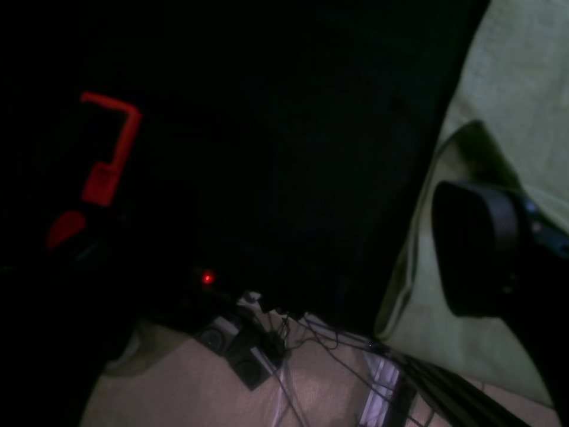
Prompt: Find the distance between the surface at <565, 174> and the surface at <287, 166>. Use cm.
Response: 16.4 cm

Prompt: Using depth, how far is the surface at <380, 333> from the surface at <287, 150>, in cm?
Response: 10.9 cm

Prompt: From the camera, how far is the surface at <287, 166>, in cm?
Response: 17.9 cm

